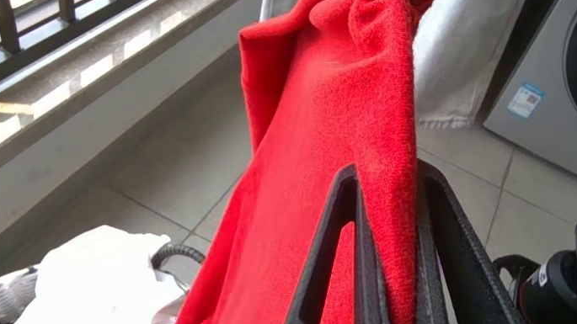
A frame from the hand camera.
Prompt: Work out how far pixel [176, 181] is from pixel [565, 89]. In inches, please. Number only.
Response: 41.0

Prompt: Quick one: how much further out is pixel [565, 89] than pixel [81, 185] in inches? Number only.
Response: 8.9

Prompt: From where the camera sits, does pixel [499, 111] lie nearer than pixel [8, 299]?
Response: no

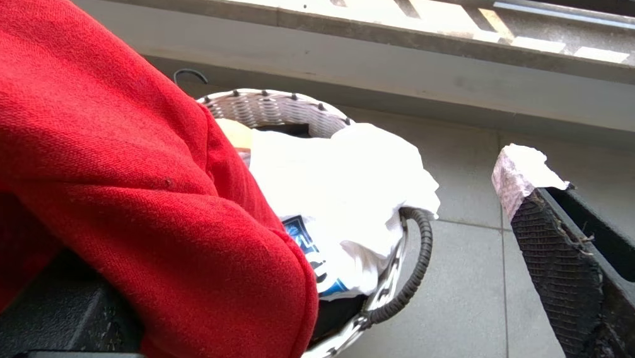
Prompt: Work out how far pixel [535, 353] is from the white printed garment @ [343, 196]. In inches, please. Number only.
Response: 23.1

Prompt: From where the camera sits, does pixel [535, 353] lie nearer than the white printed garment @ [343, 196]?
Response: no

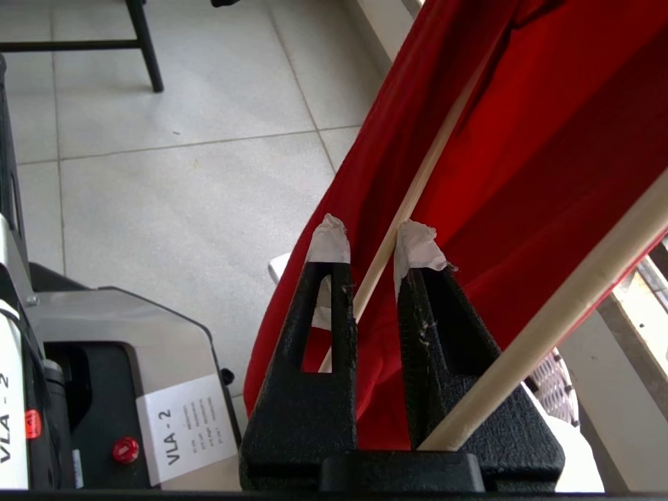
Prompt: Work out how far pixel [140, 29] is from pixel [117, 246]. In inches, please. Number only.
Response: 21.3

Prompt: From where the camera sits, does pixel [58, 232] lie nearer than pixel [31, 441]?
Response: no

